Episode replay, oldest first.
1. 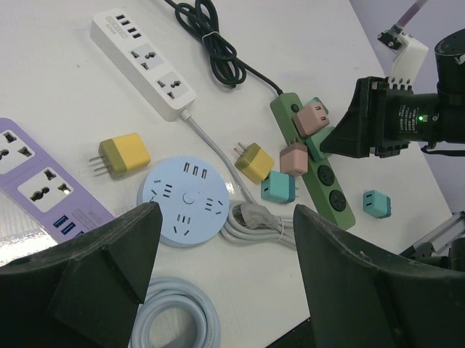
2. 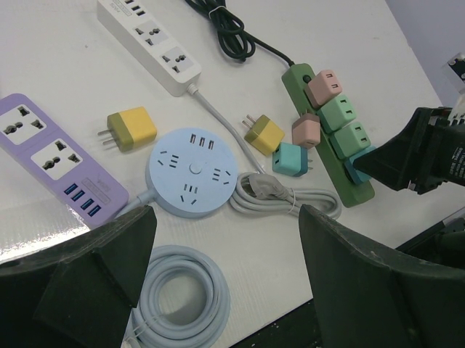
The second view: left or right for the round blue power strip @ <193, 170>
Left.

